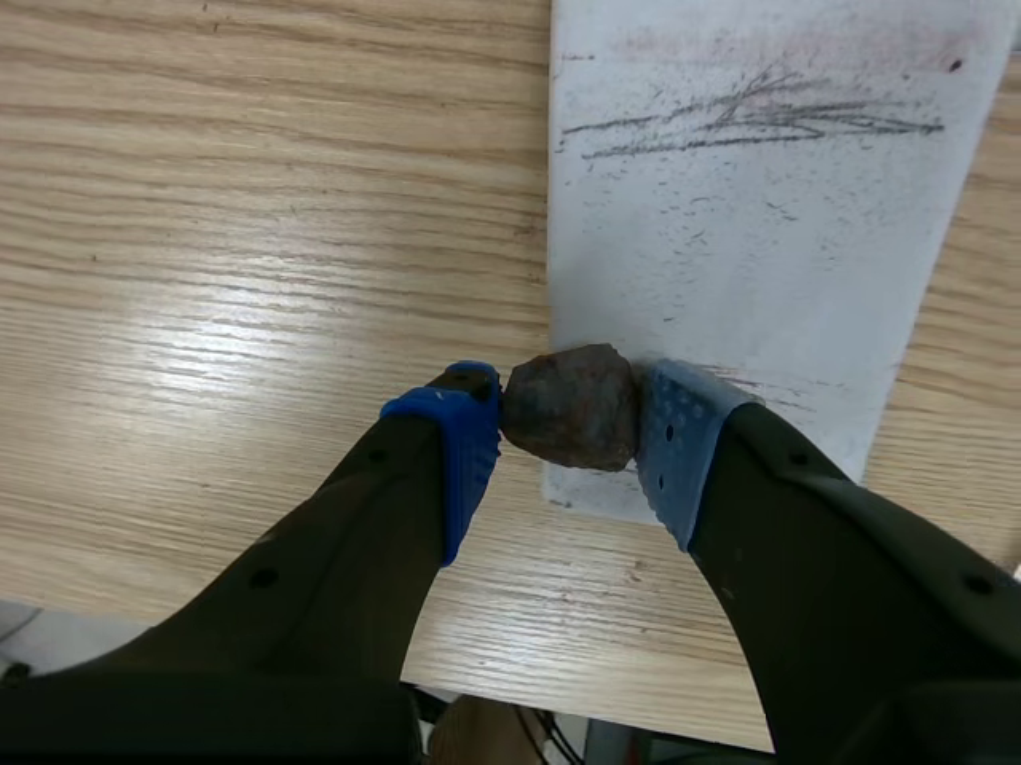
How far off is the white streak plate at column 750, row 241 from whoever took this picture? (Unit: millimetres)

about 99 mm

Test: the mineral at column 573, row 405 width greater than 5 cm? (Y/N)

N

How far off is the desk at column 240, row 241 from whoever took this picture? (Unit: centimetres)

about 13.3 cm

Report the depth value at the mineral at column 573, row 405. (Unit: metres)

about 0.128 m

